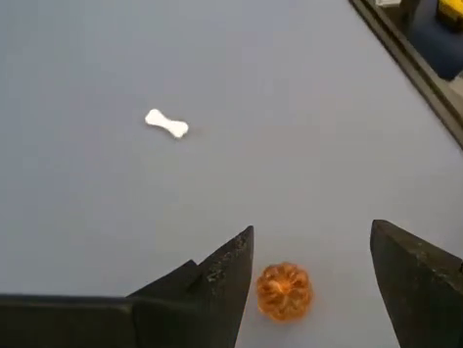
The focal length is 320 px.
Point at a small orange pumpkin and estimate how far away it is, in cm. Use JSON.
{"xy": [283, 292], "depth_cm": 12.3}
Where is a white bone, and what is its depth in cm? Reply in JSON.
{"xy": [166, 124], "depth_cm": 17.9}
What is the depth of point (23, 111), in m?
0.180
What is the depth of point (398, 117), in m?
0.195
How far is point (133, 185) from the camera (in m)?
0.156
